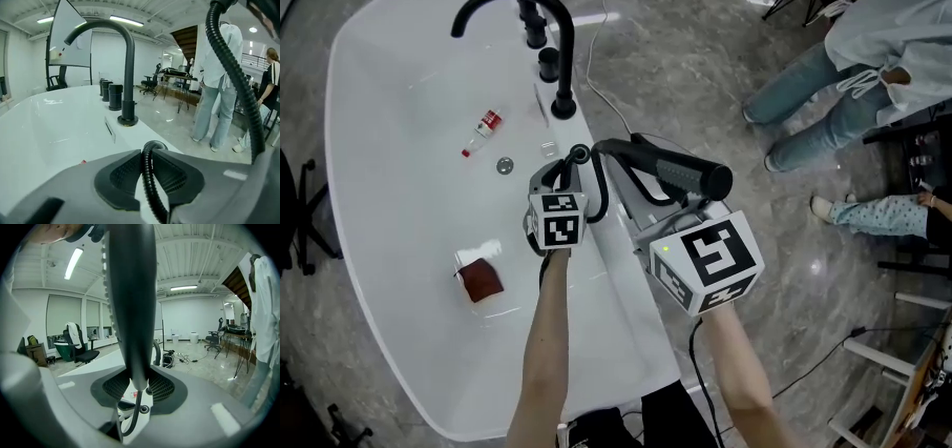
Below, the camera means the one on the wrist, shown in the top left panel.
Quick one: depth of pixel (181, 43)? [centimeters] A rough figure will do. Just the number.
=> 276
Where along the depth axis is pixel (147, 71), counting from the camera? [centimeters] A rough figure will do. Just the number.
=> 410
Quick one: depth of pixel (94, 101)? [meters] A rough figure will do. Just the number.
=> 0.35
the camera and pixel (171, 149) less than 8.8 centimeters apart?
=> No.
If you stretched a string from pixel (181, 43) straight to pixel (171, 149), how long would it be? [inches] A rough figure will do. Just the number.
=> 176
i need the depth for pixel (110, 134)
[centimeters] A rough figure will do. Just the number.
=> 22
